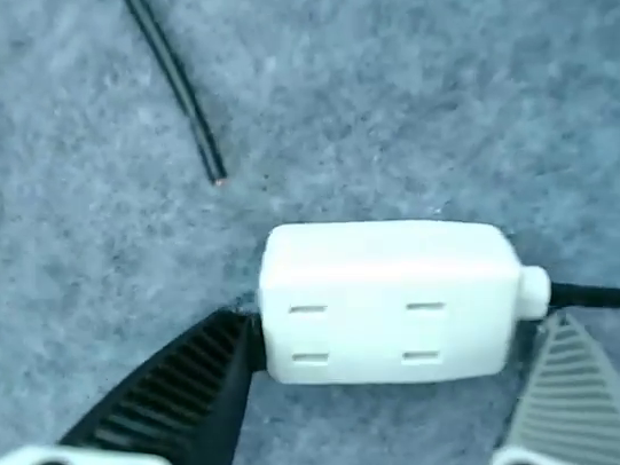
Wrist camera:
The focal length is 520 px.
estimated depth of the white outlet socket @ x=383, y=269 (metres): 0.102
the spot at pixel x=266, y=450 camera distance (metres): 0.133
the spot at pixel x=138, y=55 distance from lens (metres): 0.111
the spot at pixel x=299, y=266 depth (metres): 0.103
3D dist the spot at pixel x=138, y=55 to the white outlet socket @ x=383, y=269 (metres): 0.070
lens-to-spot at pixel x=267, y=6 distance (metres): 0.108
